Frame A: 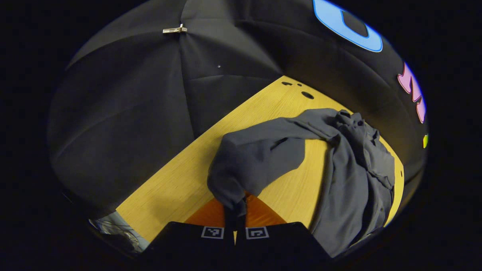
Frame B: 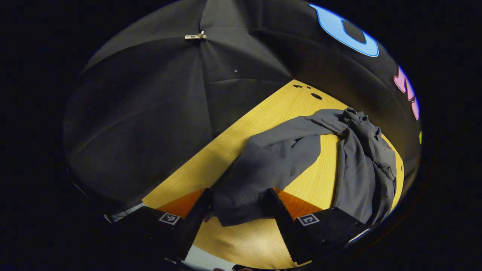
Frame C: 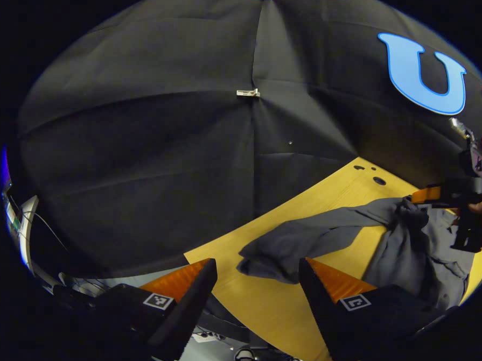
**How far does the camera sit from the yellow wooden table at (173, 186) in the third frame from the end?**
0.152 m.

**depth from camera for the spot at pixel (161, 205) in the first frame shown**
0.127 m.

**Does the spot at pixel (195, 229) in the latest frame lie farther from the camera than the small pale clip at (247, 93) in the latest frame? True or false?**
True.

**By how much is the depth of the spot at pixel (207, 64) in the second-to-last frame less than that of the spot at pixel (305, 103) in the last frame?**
0.188 m.

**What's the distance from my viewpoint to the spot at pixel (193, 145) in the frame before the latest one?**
0.644 m.

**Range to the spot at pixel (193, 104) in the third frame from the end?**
0.556 m.

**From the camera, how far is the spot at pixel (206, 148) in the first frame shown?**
0.209 m.

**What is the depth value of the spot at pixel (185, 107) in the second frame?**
0.495 m.

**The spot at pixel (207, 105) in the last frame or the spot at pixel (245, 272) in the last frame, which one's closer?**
The spot at pixel (245, 272) in the last frame.

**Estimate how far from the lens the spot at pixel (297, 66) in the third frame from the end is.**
0.458 m.

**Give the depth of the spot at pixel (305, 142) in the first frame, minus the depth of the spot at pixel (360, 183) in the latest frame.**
-0.210 m.

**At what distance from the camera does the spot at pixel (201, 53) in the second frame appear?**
0.381 m.

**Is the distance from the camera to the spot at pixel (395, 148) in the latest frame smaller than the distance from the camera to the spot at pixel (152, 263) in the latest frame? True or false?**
True.

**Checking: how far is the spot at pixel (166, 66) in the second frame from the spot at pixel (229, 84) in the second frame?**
0.319 m.

